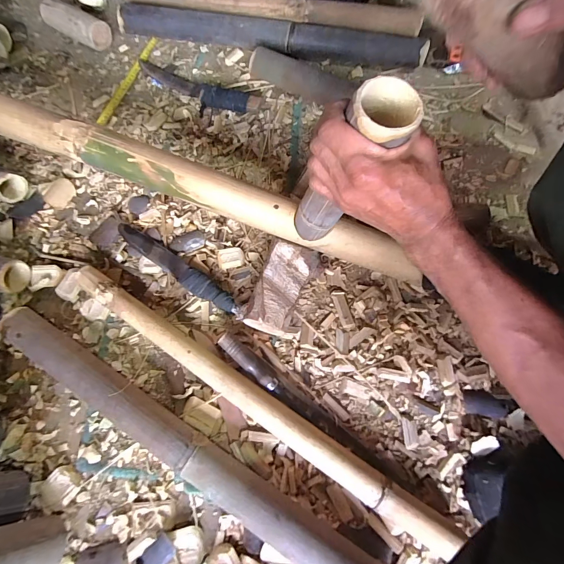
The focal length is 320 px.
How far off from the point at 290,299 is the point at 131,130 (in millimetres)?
478

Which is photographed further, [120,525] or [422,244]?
[120,525]

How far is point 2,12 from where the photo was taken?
0.68 m

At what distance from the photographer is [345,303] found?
21.25 inches

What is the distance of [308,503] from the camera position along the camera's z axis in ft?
1.56

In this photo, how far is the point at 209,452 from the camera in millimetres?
446

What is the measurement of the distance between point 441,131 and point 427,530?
0.65 metres

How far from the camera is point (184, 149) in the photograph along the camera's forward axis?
0.61 m

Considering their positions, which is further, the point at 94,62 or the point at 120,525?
the point at 94,62

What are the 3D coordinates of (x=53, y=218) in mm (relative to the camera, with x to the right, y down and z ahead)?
(-426, -119, 570)

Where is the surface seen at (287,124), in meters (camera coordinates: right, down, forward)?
(0.011, -0.321, 0.628)

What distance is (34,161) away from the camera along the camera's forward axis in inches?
23.30

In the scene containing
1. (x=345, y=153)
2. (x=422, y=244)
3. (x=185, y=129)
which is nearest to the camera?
(x=345, y=153)

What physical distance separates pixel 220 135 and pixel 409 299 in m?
0.47

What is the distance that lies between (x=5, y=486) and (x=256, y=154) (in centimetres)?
64.1

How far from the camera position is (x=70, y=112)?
0.62m

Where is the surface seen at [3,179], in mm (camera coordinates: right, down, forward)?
(-476, -175, 512)

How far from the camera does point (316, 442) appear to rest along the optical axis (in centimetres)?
45.5

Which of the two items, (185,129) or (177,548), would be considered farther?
(185,129)

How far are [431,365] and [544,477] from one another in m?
0.20

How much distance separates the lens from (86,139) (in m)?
0.45

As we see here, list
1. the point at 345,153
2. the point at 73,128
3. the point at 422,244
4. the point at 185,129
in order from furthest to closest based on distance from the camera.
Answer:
the point at 185,129, the point at 73,128, the point at 422,244, the point at 345,153

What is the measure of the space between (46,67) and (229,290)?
0.66 meters
